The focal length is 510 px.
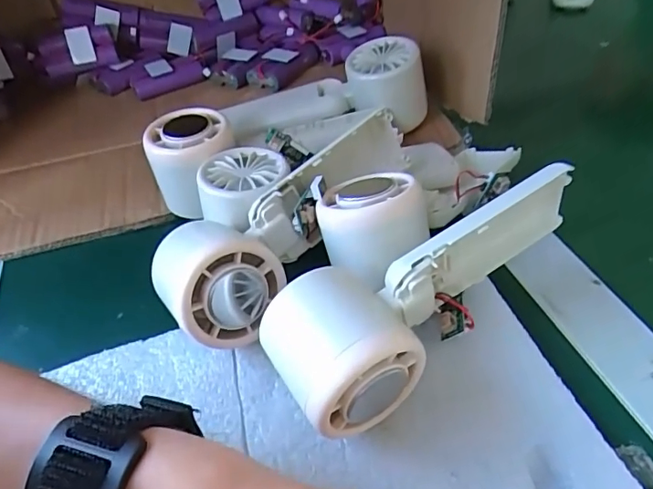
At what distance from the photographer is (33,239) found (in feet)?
1.132

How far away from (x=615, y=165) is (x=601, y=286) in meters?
0.967

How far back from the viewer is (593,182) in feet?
3.718

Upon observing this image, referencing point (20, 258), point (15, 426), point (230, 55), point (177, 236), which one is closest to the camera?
point (15, 426)

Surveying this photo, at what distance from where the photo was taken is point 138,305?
0.303 metres

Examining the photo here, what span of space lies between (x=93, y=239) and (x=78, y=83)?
0.754 ft

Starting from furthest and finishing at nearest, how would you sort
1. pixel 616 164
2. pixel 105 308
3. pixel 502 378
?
pixel 616 164
pixel 105 308
pixel 502 378

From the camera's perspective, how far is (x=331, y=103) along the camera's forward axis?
38.5 cm

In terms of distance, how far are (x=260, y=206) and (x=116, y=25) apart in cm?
32.8

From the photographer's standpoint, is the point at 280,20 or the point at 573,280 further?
the point at 280,20

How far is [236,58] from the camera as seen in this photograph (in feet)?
1.612

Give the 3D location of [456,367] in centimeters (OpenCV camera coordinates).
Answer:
(6.1, 5.8, 24.1)

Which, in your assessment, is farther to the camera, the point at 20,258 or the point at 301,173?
the point at 20,258

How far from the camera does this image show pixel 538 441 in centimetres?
22.0

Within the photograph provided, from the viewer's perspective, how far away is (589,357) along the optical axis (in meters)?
0.261

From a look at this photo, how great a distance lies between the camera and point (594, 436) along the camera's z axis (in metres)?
0.220

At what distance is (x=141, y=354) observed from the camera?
0.274 meters

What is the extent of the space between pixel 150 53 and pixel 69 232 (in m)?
0.230

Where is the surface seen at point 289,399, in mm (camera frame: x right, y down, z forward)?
(-18, 74, 244)

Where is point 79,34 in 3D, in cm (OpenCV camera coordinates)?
(-22.4, -19.1, 46.5)

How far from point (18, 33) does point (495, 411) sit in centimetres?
52.9

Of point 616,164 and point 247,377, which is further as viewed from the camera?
point 616,164
